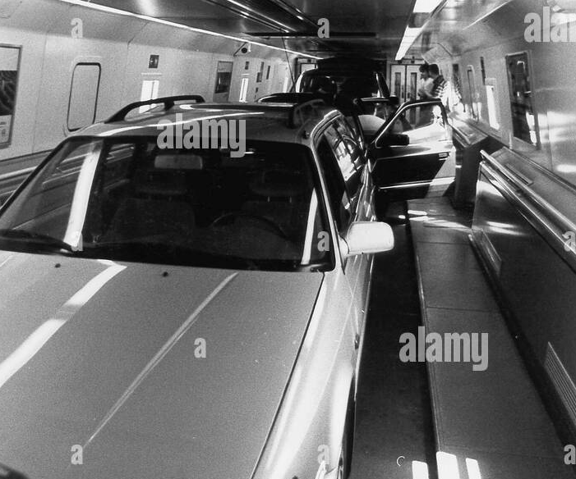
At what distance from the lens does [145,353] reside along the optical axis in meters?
2.59

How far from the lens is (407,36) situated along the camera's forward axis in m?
13.1

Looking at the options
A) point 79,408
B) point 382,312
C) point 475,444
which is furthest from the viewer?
point 382,312

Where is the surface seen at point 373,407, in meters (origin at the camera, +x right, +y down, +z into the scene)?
(0.51, 1.02, 4.59)

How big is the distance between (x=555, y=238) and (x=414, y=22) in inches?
240

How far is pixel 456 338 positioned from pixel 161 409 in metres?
4.01

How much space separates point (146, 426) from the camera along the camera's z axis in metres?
2.22

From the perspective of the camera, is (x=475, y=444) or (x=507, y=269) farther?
(x=507, y=269)

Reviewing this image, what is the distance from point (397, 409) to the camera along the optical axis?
4588 mm

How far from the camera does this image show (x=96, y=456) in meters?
2.08

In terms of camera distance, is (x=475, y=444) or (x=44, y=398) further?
(x=475, y=444)

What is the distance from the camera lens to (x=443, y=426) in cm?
440

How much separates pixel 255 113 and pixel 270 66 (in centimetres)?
1522

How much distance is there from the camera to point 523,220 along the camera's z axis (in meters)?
6.15

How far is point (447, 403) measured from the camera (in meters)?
4.72

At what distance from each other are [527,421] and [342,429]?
6.97ft

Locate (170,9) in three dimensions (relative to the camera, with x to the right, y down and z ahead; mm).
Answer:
(-1271, -2506, 7467)

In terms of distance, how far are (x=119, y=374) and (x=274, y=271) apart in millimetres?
964

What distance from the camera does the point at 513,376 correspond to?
5.26m

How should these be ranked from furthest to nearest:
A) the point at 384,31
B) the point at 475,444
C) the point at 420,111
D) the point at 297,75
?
1. the point at 297,75
2. the point at 384,31
3. the point at 420,111
4. the point at 475,444

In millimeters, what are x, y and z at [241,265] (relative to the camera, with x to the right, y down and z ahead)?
(-213, 115, 3253)

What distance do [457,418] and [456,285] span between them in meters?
2.94

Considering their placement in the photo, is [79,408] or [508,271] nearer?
[79,408]
